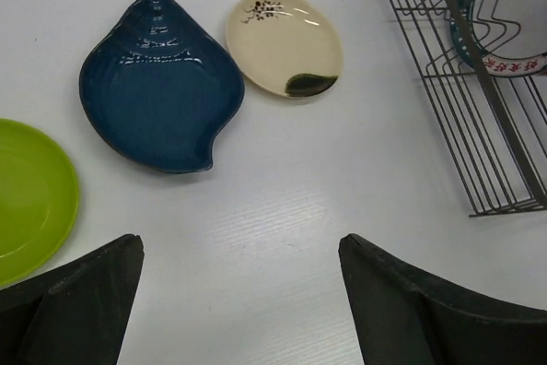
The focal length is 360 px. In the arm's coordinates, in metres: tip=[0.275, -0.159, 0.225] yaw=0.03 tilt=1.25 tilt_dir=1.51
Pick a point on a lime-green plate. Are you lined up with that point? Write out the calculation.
Lime-green plate: pixel (17, 182)
Where the gripper would land if lowered vertically: (191, 291)
Gap right in the picture ≈ -0.161 m
Gap up in the picture ≈ 0.089 m
Picture right, in the arm's axes = (cos(yaw), sin(yaw)) = (cos(0.03), sin(0.03)) = (1.000, 0.030)
Picture up, in the arm's axes = (-sin(yaw), cos(yaw)) = (-0.030, 1.000)
Move = gap right × picture right + gap up × picture up = -0.161 × (1.000, 0.030) + 0.089 × (-0.030, 1.000) = (-0.164, 0.084) m
Target = tip + move = (0.275, -0.159) + (-0.164, 0.084) = (0.111, -0.075) m
Length of the move = √((-0.164)² + 0.084²) = 0.184 m
Lined up (within 0.02 m)? 0.184 ≥ 0.02, so no
